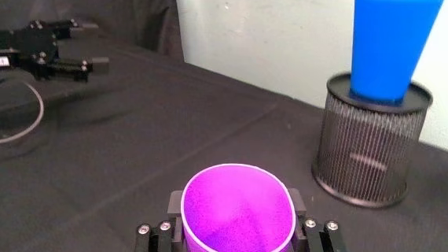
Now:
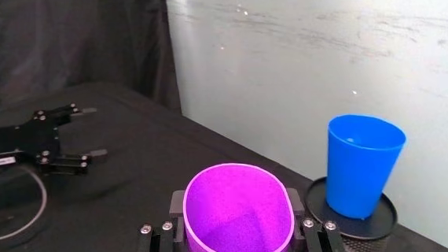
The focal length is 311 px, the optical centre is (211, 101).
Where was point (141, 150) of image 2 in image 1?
[144, 87]
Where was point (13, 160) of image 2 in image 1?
[7, 62]
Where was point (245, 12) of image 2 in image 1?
out of view
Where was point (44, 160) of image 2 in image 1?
[40, 60]
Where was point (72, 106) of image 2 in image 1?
[72, 21]
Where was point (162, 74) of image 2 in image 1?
[165, 37]
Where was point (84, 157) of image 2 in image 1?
[84, 62]
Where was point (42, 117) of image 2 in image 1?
[39, 26]
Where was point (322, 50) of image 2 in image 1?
out of view
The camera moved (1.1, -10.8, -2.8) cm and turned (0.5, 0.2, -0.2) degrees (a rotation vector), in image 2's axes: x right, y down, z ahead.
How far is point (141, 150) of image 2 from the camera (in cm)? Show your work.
Same point in image 1: (144, 87)
Lens distortion: small
Without the rotation = (144, 87) rotated by (-0.5, -0.2, 0.2) degrees = (143, 89)
Parallax in y = 89 - 150 = -61 px
Pixels from centre = 89 - 101 = -12 px
Depth = (focal length · move down - pixels from centre · move ahead) / parallax = (311 · (-10.8) - (-12) · (-2.8)) / (-61) = (-3358.8 - 33.6) / (-61) = -3392.4 / (-61) = 55.6 cm
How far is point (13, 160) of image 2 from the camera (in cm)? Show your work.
Same point in image 1: (7, 62)
Lens distortion: small
Without the rotation = (7, 62) rotated by (-0.5, -0.2, 0.2) degrees = (6, 64)
Parallax in y = 64 - 160 = -96 px
Pixels from centre = 64 - 101 = -37 px
Depth = (focal length · move down - pixels from centre · move ahead) / parallax = (311 · (-10.8) - (-37) · (-2.8)) / (-96) = (-3358.8 - 103.6) / (-96) = -3462.4 / (-96) = 36.1 cm
